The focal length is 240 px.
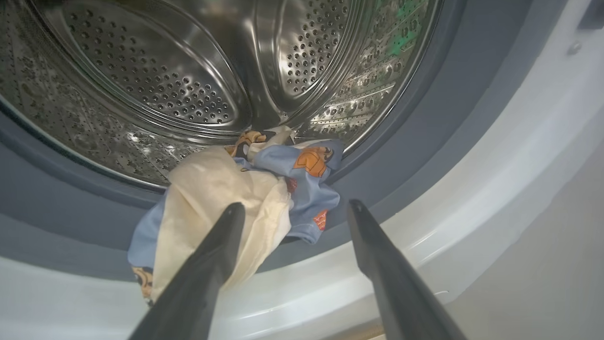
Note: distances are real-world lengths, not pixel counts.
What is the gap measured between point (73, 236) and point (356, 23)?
19.76 inches

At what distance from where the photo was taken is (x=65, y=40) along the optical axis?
1.119 feet

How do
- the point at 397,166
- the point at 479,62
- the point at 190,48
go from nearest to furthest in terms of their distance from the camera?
1. the point at 479,62
2. the point at 397,166
3. the point at 190,48

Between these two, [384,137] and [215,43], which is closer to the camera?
[384,137]

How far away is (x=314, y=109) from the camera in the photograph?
1.689 feet

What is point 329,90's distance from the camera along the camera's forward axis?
1.654ft

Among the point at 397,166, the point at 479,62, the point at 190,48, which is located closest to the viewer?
the point at 479,62

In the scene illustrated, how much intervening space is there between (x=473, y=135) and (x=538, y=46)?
6.0 centimetres

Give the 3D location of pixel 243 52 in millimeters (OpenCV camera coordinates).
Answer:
(-101, -204, 421)

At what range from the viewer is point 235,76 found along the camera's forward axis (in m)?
0.443

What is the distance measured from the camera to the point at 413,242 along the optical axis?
23.3 cm

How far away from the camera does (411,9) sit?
0.351 meters

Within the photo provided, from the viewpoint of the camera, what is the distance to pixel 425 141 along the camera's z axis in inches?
6.79

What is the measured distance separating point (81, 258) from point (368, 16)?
1.671ft

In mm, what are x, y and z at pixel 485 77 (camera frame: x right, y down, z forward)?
(108, -54, 138)

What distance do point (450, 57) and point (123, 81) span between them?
0.472 m

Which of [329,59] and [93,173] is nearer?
[93,173]

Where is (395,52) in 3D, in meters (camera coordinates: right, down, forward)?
(0.148, -0.186, 0.382)

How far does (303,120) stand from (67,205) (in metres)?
0.421

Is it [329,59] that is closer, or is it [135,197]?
[135,197]

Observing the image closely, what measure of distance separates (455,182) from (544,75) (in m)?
0.093

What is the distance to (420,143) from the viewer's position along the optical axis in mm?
176

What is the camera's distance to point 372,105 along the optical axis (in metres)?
0.403
